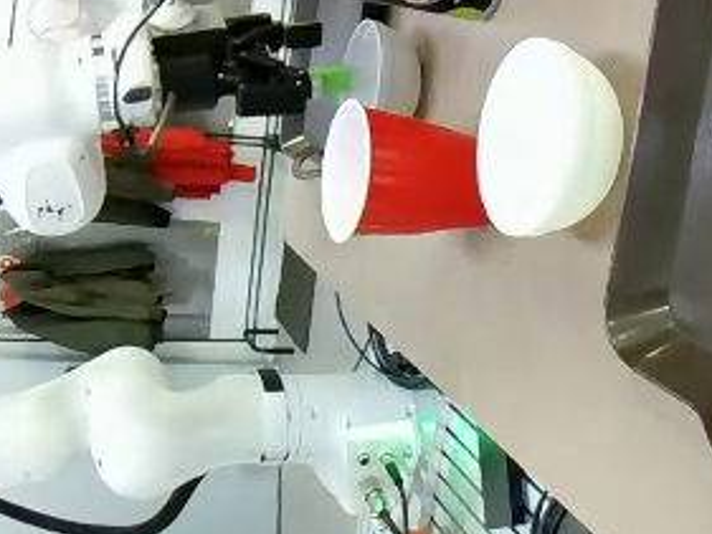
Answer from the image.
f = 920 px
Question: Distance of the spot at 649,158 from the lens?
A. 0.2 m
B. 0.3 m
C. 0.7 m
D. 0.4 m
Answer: D

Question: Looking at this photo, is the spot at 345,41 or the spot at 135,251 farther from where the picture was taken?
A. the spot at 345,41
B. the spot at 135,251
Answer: B

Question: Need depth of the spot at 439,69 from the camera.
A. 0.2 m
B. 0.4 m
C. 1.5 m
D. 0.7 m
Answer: D

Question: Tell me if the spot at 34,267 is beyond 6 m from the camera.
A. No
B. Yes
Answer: A

